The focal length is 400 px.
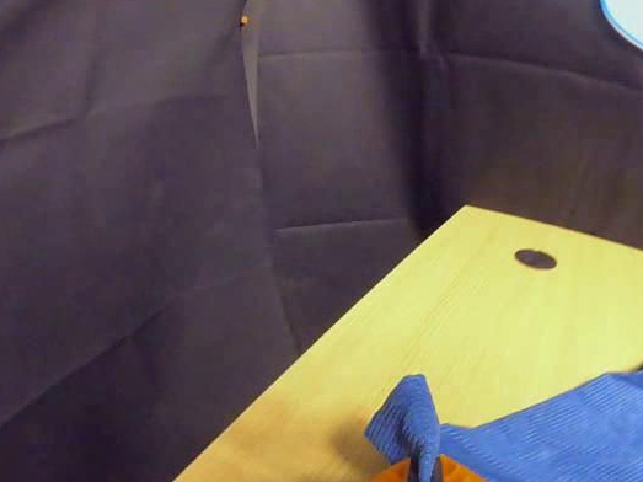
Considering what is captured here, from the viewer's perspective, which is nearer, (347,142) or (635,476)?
(635,476)

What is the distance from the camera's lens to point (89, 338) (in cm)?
46.8

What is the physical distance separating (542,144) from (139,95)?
1.784ft

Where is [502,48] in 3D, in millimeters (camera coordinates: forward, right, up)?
(437, 211, 312)

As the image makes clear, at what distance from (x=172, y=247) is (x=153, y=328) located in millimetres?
136

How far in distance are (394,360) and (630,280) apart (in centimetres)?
33.8

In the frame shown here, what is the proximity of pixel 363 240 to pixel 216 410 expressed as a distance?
433 mm

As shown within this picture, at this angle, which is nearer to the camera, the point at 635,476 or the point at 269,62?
the point at 635,476

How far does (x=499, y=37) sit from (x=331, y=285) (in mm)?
548

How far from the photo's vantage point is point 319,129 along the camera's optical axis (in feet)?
1.969

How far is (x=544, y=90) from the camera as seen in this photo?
43.0cm

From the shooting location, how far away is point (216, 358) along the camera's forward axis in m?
0.632

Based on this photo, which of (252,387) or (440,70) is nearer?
(440,70)

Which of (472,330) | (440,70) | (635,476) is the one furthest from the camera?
(440,70)

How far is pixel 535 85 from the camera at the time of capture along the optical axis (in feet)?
1.425

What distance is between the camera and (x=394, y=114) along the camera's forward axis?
0.579 m

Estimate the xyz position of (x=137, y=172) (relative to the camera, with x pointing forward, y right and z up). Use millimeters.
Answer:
(489, -252, 115)

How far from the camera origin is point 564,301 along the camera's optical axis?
13.99 inches

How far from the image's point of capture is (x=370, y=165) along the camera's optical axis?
2.023 feet

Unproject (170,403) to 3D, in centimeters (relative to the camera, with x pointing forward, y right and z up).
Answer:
(57.2, -26.8, -28.1)

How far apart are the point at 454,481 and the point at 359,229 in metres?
0.582

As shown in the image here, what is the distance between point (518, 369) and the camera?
0.903 feet

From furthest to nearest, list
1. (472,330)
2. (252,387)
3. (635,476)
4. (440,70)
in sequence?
1. (252,387)
2. (440,70)
3. (472,330)
4. (635,476)
